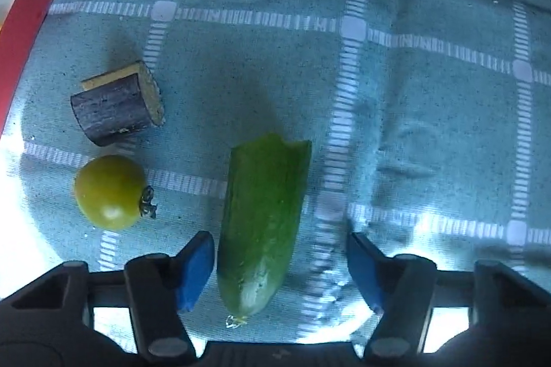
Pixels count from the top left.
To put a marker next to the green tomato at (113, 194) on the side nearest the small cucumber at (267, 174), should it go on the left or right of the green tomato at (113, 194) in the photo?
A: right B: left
A
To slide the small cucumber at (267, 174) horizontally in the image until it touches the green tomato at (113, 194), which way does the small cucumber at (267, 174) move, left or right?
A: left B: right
A
